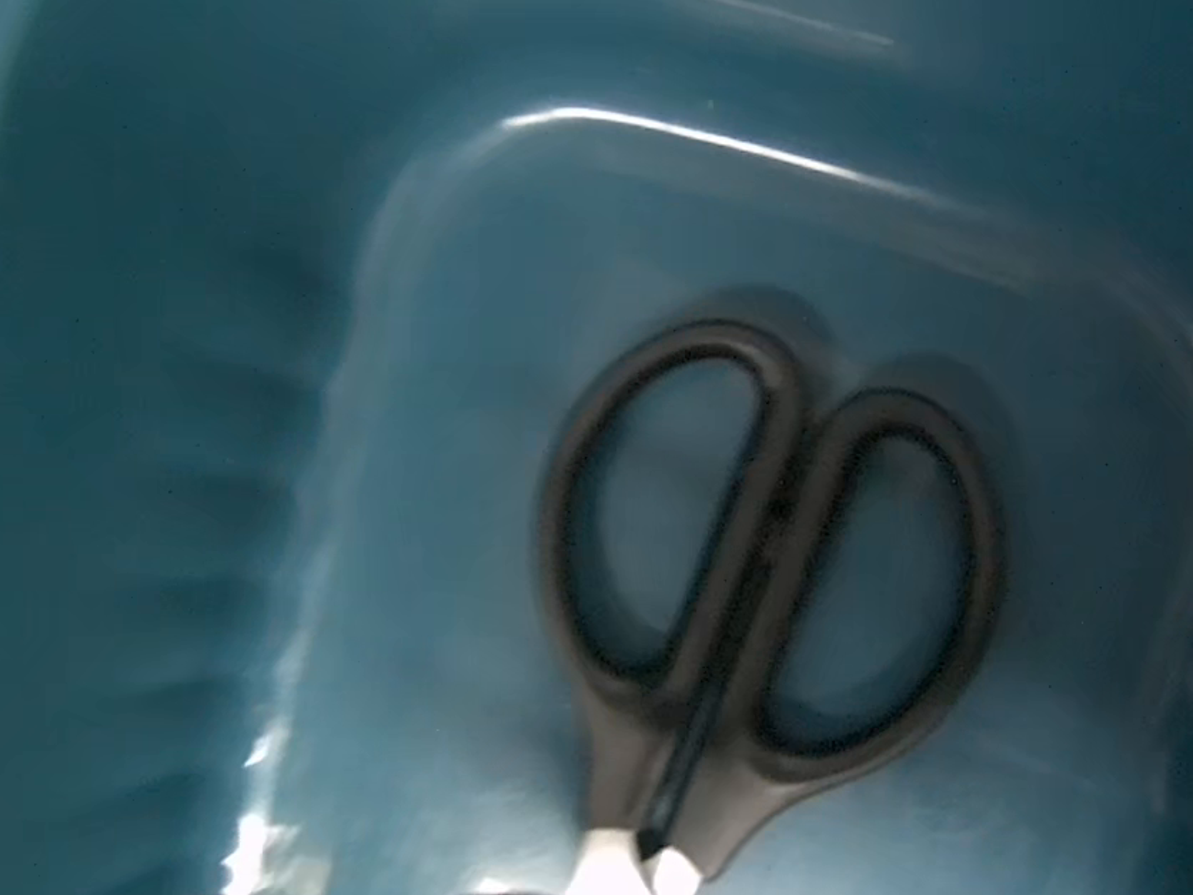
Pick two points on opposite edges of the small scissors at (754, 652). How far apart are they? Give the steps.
Actual size ≈ 6.4 cm
Endpoints: (564, 436), (861, 774)
Size in pixels = √((861 - 564)² + (774 - 436)²) = 450 px
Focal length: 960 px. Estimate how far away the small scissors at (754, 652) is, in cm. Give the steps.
Distance = focal length × actual size / size in pixels = 960 × 6.4 / 450 = 13.7 cm
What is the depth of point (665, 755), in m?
0.144
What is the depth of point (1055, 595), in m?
0.138
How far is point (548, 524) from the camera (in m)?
0.145
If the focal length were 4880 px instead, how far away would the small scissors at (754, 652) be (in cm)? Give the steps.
Distance = focal length × actual size / size in pixels = 4880 × 6.4 / 450 = 69.4 cm
